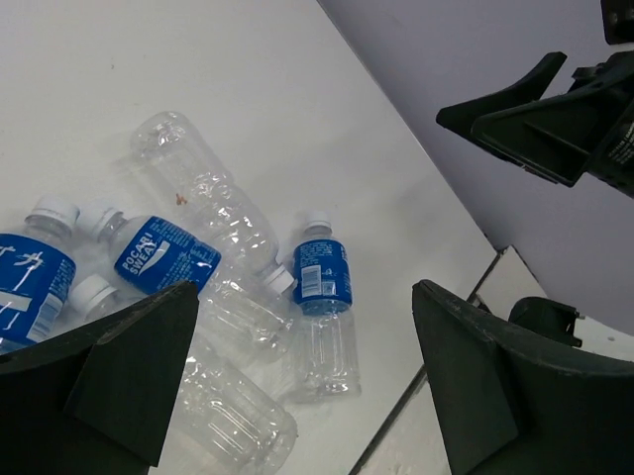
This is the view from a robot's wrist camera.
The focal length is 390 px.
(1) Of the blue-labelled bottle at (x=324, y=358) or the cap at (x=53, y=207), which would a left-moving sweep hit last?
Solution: the cap
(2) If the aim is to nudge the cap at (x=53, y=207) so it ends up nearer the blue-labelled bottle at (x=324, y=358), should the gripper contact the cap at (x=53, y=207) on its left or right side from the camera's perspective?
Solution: left
